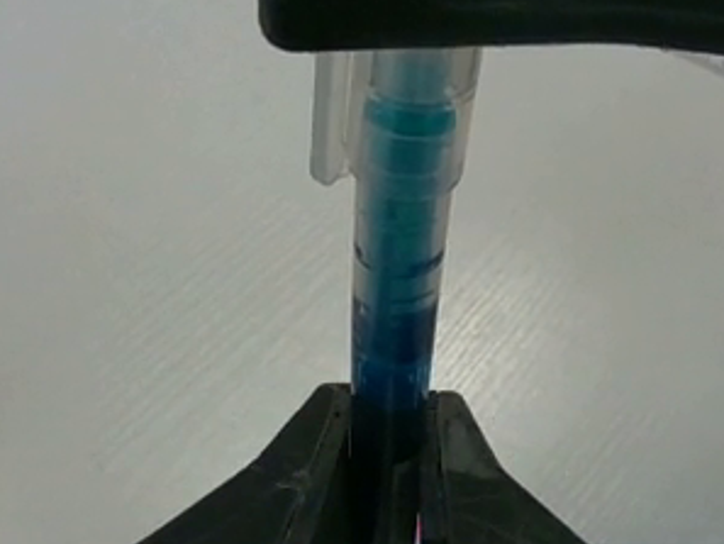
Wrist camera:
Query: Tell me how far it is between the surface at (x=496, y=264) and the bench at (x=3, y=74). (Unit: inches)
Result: About 8.5 inches.
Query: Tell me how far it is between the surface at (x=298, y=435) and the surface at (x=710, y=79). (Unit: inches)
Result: About 15.9 inches.
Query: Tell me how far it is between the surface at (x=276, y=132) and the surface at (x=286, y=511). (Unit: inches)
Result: About 12.7 inches.
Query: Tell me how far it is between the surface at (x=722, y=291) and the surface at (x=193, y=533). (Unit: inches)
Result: About 14.3 inches.
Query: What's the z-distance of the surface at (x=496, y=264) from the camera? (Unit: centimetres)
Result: About 39.7 centimetres.
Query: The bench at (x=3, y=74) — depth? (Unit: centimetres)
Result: About 39.8 centimetres.
